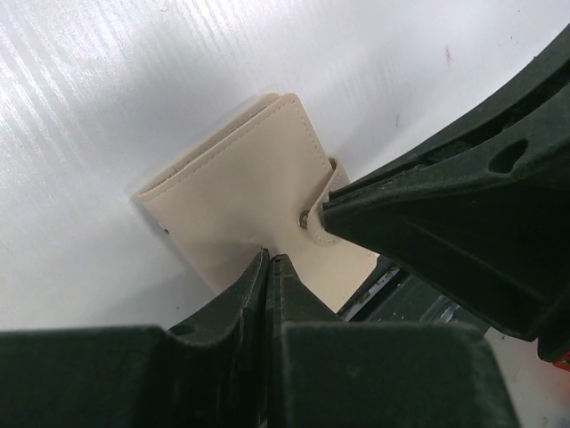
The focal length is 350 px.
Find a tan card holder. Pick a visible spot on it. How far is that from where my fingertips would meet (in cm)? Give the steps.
Where the fingertips would meet: at (272, 262), depth ≈ 14.9 cm
Tan card holder: at (240, 192), depth ≈ 14.3 cm
Forward = object depth - fingertip depth = 14.3 - 14.9 = -0.6 cm
Right of the fingertips ≈ -1.3 cm
Down from the fingertips ≈ -2.9 cm
Straight-line distance = sqrt(forward^2 + right^2 + down^2) = sqrt((-0.6)^2 + (-1.3)^2 + (-2.9)^2) = 3.2 cm
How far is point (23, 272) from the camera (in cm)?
11.9
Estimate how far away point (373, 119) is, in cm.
19.6
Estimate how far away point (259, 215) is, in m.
0.150
